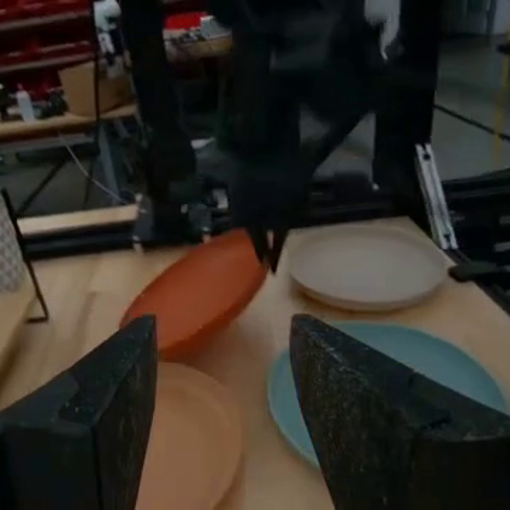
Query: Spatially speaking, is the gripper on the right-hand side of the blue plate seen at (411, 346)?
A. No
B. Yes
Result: A
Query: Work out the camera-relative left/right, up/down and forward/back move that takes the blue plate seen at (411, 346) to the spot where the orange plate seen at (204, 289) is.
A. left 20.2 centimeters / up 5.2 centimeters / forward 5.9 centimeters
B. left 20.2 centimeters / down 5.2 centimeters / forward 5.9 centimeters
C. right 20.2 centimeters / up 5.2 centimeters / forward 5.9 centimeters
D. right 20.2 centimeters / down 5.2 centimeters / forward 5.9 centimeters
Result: A
